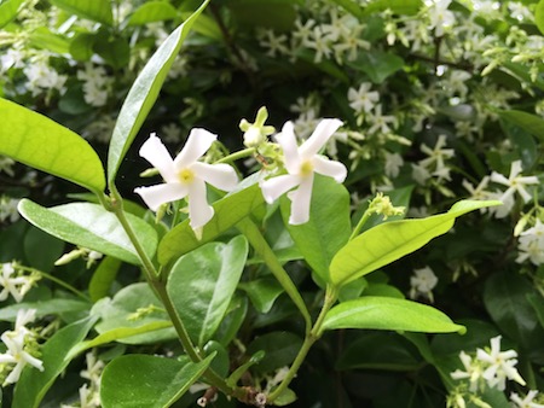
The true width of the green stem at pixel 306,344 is 2 mm.
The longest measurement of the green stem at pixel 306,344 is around 32 mm.
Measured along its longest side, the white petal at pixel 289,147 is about 11 mm.
